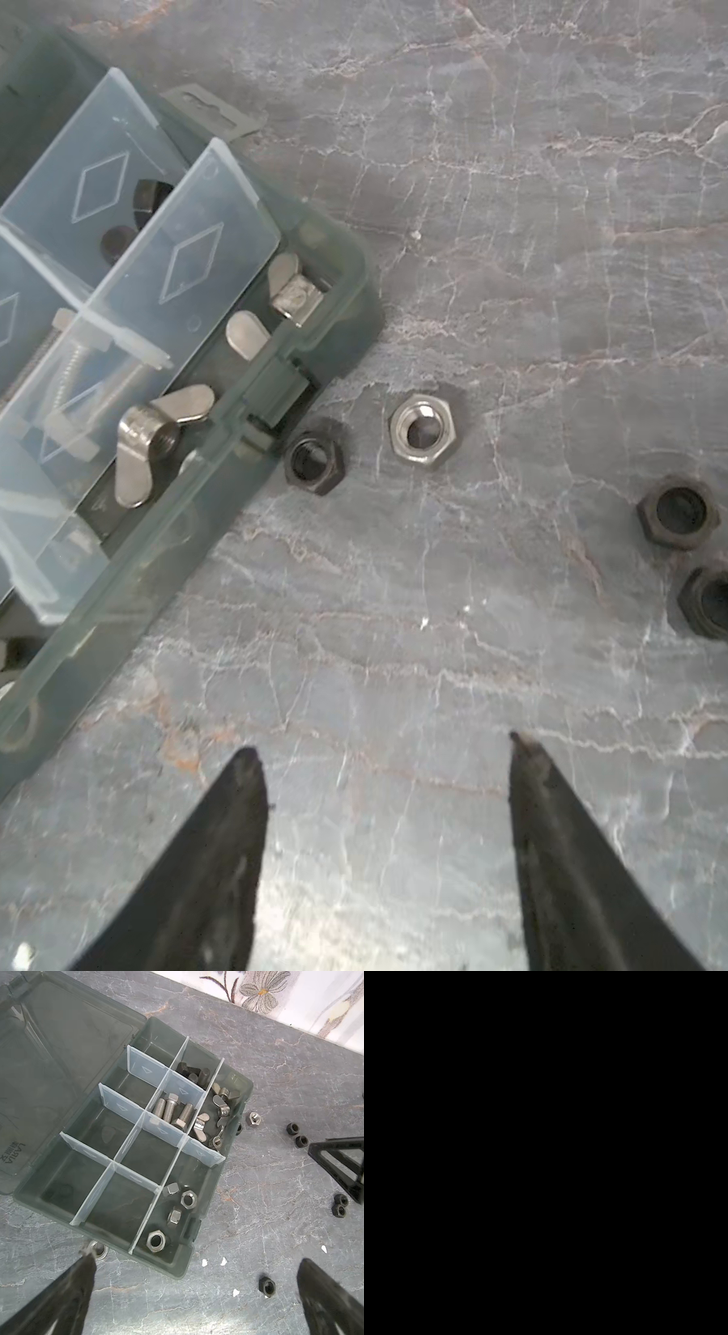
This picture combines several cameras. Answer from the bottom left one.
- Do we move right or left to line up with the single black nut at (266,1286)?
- Right
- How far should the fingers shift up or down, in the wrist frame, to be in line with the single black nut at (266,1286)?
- 22 centimeters down
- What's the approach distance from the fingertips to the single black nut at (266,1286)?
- About 12 centimeters
